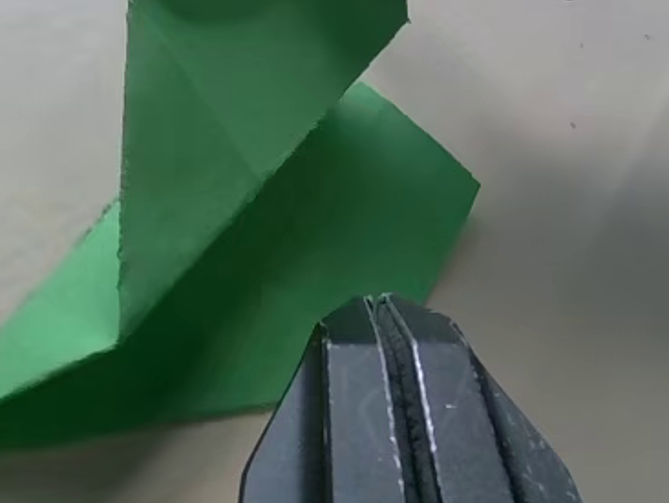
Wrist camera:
Along the camera's viewing axis, point (116, 421) is 5.2 inches out.
The distance separating point (437, 478) and point (147, 244) is roughly 3.2 inches.
The camera sees point (666, 436) at a depth of 7.7 inches.
From the camera's viewpoint, the farther of point (147, 244) and point (423, 185) is point (423, 185).
The depth of point (655, 487) is 7.2 inches.
The depth of point (465, 478) is 2.5 inches.
Point (437, 478) sits 2.4 inches from the camera.
